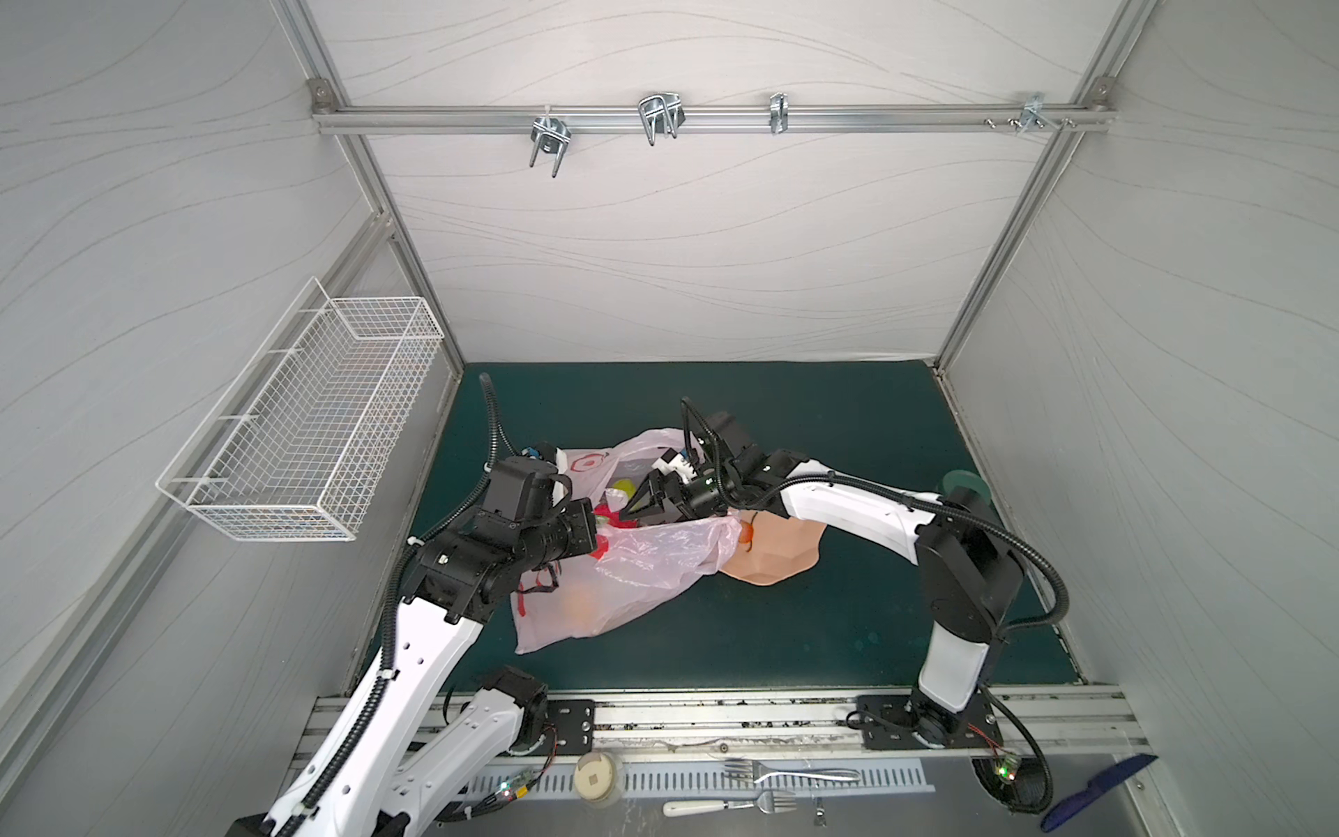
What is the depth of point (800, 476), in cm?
63.3
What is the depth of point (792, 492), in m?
0.613
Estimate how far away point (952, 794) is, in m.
0.711
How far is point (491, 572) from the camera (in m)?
0.462
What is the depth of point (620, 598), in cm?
70.2
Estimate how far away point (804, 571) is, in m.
0.845
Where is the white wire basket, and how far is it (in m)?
(332, 393), 0.754 m
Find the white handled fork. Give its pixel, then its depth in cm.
(773, 801), 69.9 cm
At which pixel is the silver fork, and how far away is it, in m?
(751, 768), 0.708 m
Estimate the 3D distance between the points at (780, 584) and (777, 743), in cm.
22.1
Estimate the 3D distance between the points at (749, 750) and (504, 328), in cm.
97.9
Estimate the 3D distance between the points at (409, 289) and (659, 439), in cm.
65.5
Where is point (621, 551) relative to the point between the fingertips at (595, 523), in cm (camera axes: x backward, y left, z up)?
2.0, -4.0, -3.4
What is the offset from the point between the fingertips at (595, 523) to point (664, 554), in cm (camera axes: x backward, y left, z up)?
2.2, -9.9, -3.9
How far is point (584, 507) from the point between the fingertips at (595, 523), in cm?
11.3
